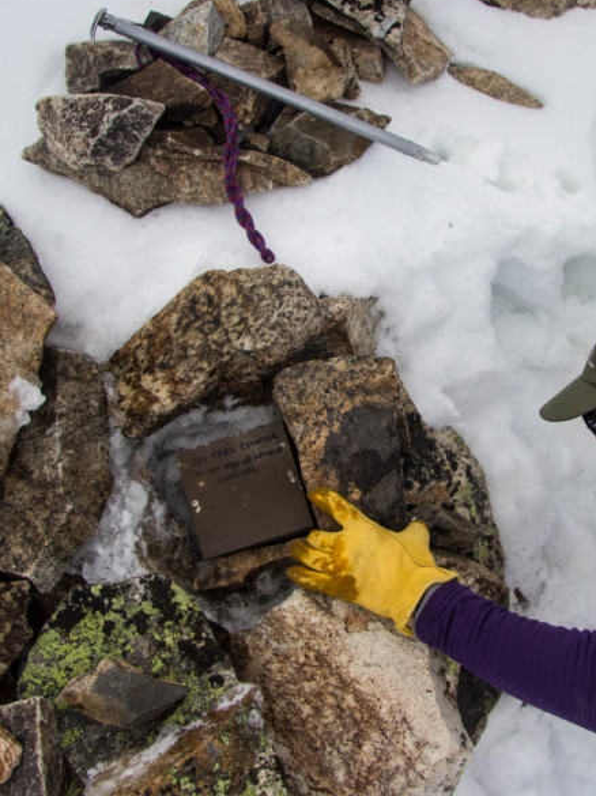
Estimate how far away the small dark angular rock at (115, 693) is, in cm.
236.5
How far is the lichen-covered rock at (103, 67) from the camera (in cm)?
329.7
